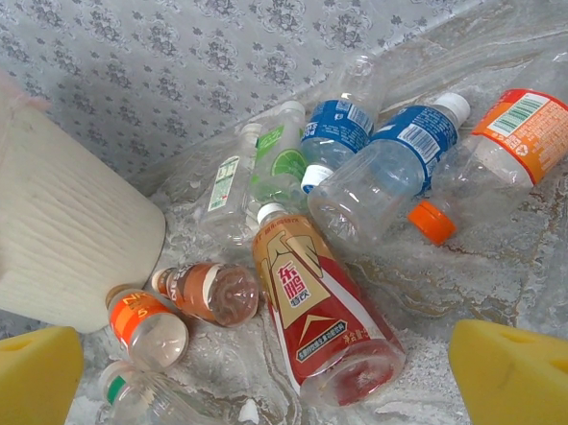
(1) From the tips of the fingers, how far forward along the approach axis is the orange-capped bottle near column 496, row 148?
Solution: 15.8 cm
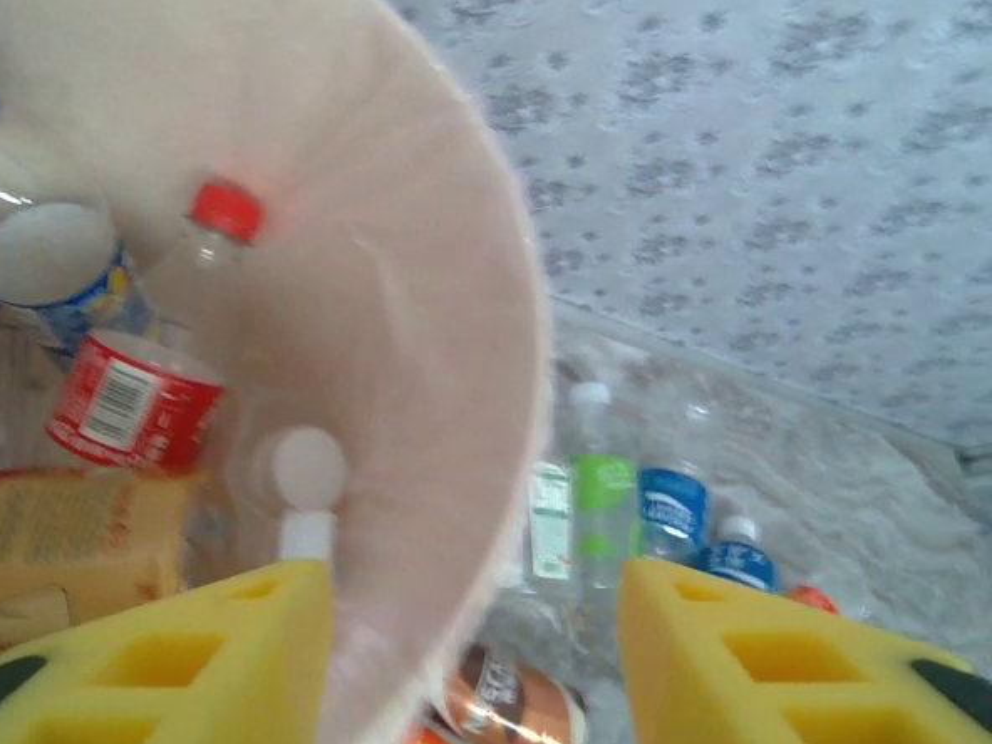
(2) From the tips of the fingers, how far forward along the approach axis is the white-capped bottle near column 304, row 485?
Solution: 16.9 cm
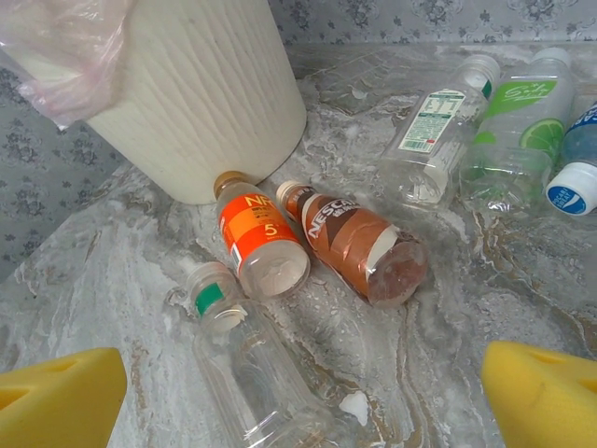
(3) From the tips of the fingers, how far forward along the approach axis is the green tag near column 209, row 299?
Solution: 16.5 cm
